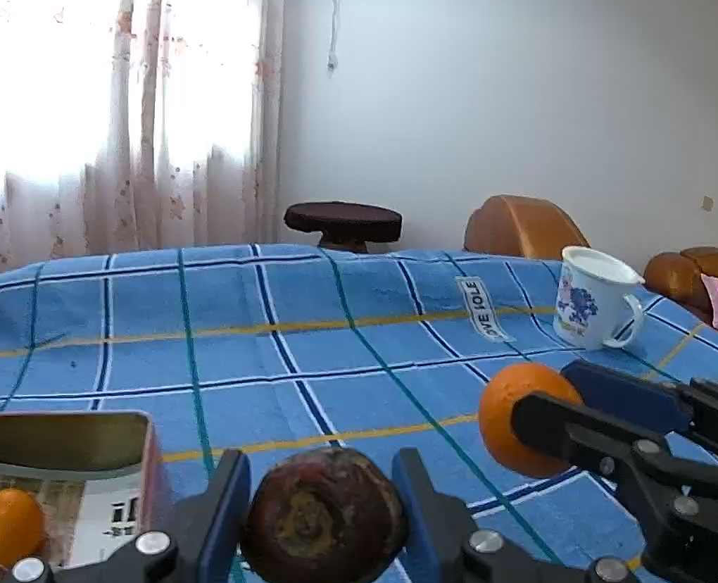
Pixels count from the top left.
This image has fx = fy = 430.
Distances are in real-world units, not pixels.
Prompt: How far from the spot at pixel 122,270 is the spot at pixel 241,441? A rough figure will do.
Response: ~238 mm

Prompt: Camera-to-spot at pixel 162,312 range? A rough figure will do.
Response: It's 369 mm away.

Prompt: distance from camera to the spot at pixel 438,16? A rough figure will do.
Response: It's roughly 2162 mm from the lens.

